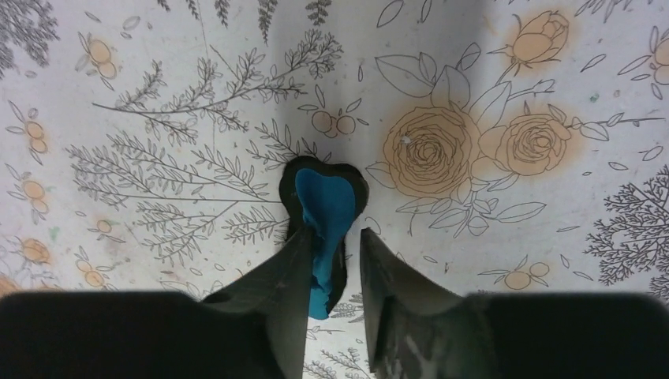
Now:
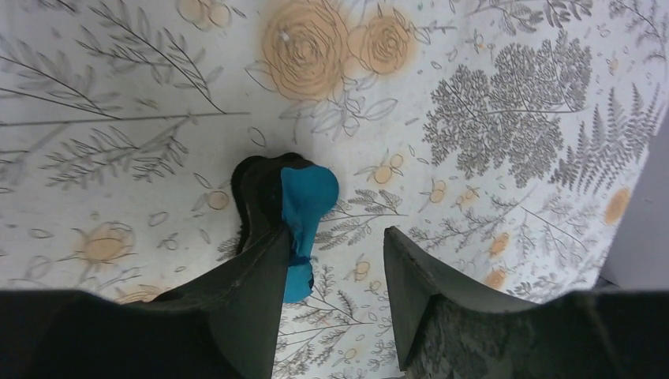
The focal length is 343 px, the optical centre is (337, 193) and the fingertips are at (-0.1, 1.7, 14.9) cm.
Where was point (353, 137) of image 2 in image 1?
[479, 237]
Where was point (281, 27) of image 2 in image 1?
[403, 131]
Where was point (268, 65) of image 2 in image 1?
[388, 165]
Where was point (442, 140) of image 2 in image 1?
[621, 256]
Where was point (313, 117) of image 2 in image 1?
[432, 213]
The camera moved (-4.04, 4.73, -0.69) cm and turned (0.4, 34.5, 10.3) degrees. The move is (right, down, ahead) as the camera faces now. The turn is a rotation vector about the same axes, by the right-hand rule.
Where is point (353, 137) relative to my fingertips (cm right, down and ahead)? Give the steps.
In image 1: (479, 237)
Lens distortion: small
With the camera's turn undone = (479, 237) rotated by (-0.4, -34.5, -10.3) degrees = (271, 231)
Parallax in y = 231 - 137 = 94 px
Pixels from centre = 231 - 193 = 38 px
Depth = (focal length * move down - pixels from centre * move ahead) / parallax = (343 * 4.73 - 38 * (-0.69)) / 94 = (1622.39 - (-26.22)) / 94 = 1648.61 / 94 = 17.5 cm
Right of the camera = (x - centre x) * depth / focal length = (353 - 337) * 17.5 / 343 = 0.8 cm
Down from the camera = (y - centre y) * depth / focal length = (137 - 193) * 17.5 / 343 = -2.9 cm
Offset = (right, down, depth) - fingertips = (0.8, -2.9, 17.5) - (-0.1, 1.7, 14.9) = (0.9, -4.6, 2.6) cm
Between the fingers? no
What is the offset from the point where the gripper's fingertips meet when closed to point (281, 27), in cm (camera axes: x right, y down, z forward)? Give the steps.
In image 1: (403, 131)
Lens distortion: small
With the camera's turn undone = (403, 131) rotated by (-0.4, -34.5, -10.3) degrees = (175, 137)
Parallax in y = 137 - 27 = 110 px
Pixels from centre = 137 - 193 = -56 px
Depth = (focal length * move down - pixels from centre * move ahead) / parallax = (343 * 4.73 - (-56) * (-0.69)) / 110 = (1622.39 - 38.64) / 110 = 1583.75 / 110 = 14.4 cm
Right of the camera = (x - centre x) * depth / focal length = (281 - 337) * 14.4 / 343 = -2.4 cm
Down from the camera = (y - centre y) * depth / focal length = (27 - 193) * 14.4 / 343 = -7.0 cm
Offset = (right, down, depth) - fingertips = (-2.4, -7.0, 14.4) - (-0.1, 1.7, 14.9) = (-2.3, -8.7, -0.5) cm
Between the fingers? no
